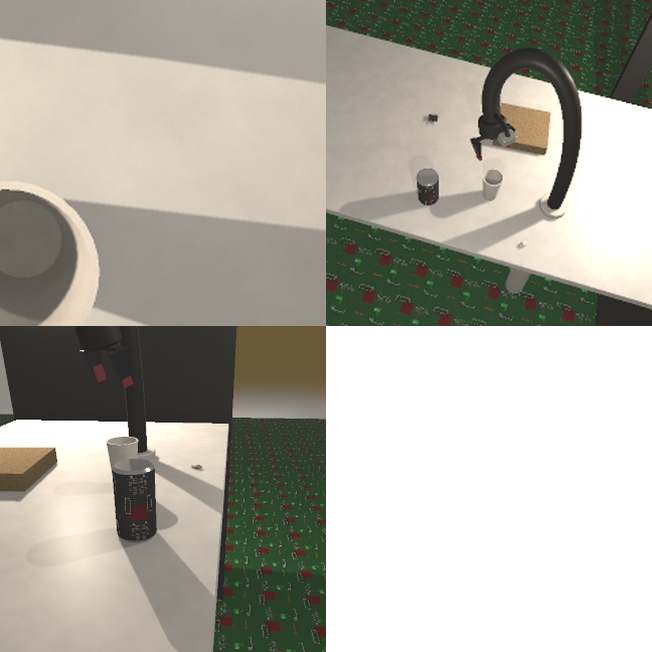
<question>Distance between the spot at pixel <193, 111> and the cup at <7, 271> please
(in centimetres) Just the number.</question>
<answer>12.5</answer>
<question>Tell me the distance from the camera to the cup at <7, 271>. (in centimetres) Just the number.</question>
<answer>32.1</answer>
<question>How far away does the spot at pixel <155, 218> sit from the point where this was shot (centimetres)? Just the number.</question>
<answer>33.7</answer>
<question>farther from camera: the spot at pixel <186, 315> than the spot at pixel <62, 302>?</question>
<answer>Yes.</answer>
